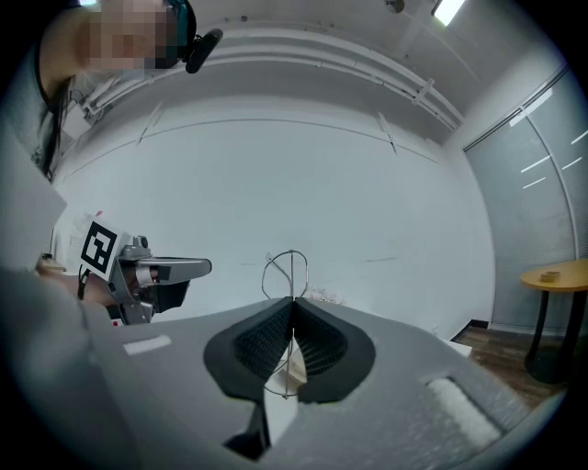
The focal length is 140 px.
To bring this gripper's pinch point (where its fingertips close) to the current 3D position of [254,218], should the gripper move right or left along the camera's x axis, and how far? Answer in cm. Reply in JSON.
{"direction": "left", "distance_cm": 21.8}

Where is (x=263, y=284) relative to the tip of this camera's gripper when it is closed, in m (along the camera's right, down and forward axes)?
(-0.156, 0.216, 0.585)

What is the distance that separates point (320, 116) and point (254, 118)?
21.14 inches

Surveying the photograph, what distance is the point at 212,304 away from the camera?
24.93 inches

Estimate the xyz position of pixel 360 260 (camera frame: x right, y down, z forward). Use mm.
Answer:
(394, 165, 777)

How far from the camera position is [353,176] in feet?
2.906

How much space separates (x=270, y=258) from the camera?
2.370 ft

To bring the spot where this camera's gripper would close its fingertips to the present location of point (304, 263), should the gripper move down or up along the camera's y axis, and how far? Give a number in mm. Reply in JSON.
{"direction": "down", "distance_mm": 115}

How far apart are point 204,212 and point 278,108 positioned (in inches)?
42.51

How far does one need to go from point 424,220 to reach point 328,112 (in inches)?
50.77

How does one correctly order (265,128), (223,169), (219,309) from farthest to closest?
(265,128), (223,169), (219,309)

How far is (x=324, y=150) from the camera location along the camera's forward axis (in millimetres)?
900

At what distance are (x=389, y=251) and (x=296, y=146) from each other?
3.124 feet

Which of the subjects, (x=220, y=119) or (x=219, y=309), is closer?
(x=219, y=309)

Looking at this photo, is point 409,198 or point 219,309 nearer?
point 219,309

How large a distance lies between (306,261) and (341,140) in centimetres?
94.3

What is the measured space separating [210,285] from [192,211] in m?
0.440

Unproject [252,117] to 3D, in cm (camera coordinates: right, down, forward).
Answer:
(-33.0, -89.6, 87.7)

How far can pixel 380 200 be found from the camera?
0.878 metres

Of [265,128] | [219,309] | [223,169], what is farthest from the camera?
[265,128]

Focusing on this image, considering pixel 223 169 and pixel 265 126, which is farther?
pixel 265 126

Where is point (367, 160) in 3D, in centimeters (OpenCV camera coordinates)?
(56.1, -56.3, 93.5)

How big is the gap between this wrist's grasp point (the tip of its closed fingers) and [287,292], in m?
0.647

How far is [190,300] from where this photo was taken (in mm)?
619

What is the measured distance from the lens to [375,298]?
0.738 metres

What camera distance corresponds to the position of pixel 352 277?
750 mm

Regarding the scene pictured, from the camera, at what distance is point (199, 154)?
2.559 ft
